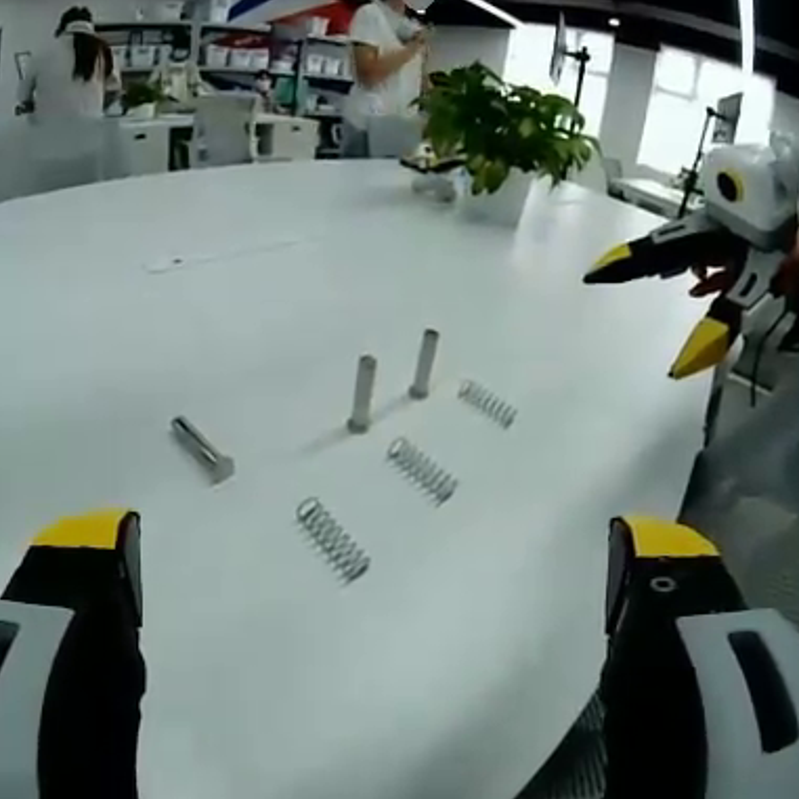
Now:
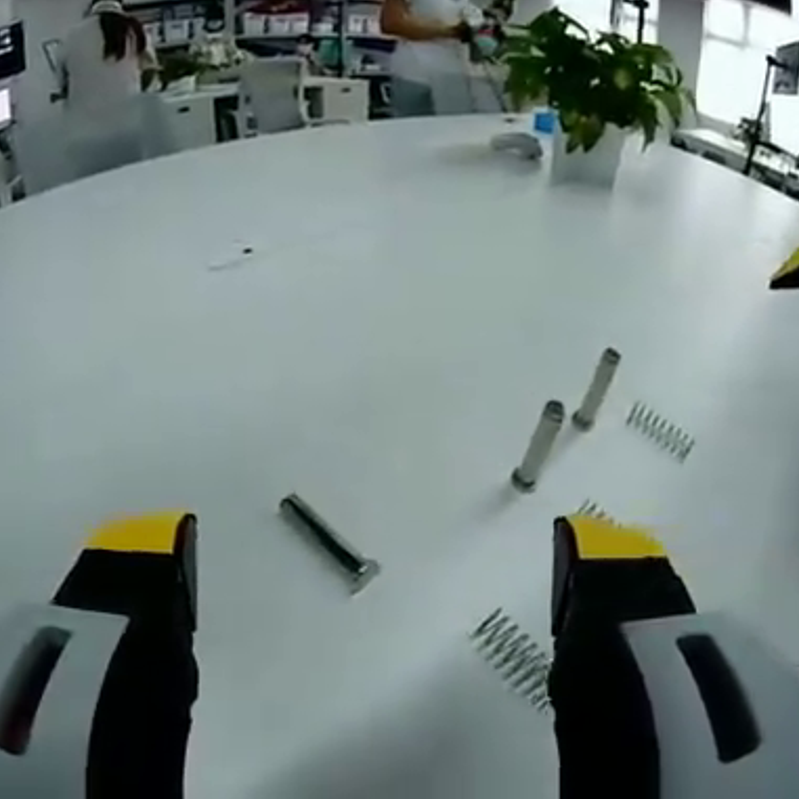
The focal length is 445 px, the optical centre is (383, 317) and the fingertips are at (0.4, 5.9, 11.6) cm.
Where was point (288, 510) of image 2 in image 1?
[177, 427]
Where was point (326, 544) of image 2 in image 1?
[200, 450]
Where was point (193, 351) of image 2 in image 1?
[128, 328]
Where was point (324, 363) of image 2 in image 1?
[224, 342]
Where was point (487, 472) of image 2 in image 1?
[330, 420]
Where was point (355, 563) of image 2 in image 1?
[216, 462]
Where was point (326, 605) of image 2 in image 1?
[193, 489]
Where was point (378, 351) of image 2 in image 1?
[268, 336]
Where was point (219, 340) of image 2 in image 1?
[149, 322]
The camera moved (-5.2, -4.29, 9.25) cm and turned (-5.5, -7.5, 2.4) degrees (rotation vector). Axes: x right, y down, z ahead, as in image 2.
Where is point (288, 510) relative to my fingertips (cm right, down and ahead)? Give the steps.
Match in image 1: (177, 427)
Lens distortion: large, but it mostly cancels out here
Without the rotation = (177, 427) rotated by (5.5, 7.5, -2.4) degrees = (251, 385)
Disparity in y = 385 - 510 = -125 px
Pixels from centre = 385 - 317 = 68 px
Depth = (focal length × move down - pixels from centre × move ahead) / disparity = (445 × (-4.29) - 68 × 9.25) / (-125) = (-1909.05 - 629) / (-125) = -2538.05 / (-125) = 20.3 cm
Right of the camera ≈ -4.7 cm
Down from the camera ≈ 9.6 cm
From the fingertips = (right, down, depth) - fingertips = (-4.7, 9.6, 20.3) - (0.4, 5.9, 11.6) = (-5.1, 3.7, 8.7) cm
If I closed now, would that point be between the fingertips? no
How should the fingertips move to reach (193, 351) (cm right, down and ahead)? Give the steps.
Match in image 1: (128, 328)
Lens distortion: large, but it mostly cancels out here
Without the rotation = (128, 328) rotated by (5.5, 7.5, -2.4) degrees = (200, 295)
Disparity in y = 295 - 351 = -56 px
Pixels from centre = 295 - 317 = -22 px
Depth = (focal length × move down - pixels from centre × move ahead) / disparity = (445 × (-4.29) - (-22) × 9.25) / (-56) = (-1909.05 - (-203.5)) / (-56) = -1705.55 / (-56) = 30.5 cm
Right of the camera ≈ -13.9 cm
Down from the camera ≈ 2.5 cm
From the fingertips = (right, down, depth) - fingertips = (-13.9, 2.5, 30.5) - (0.4, 5.9, 11.6) = (-14.3, -3.4, 18.9) cm
If I closed now, would that point be between the fingertips? no
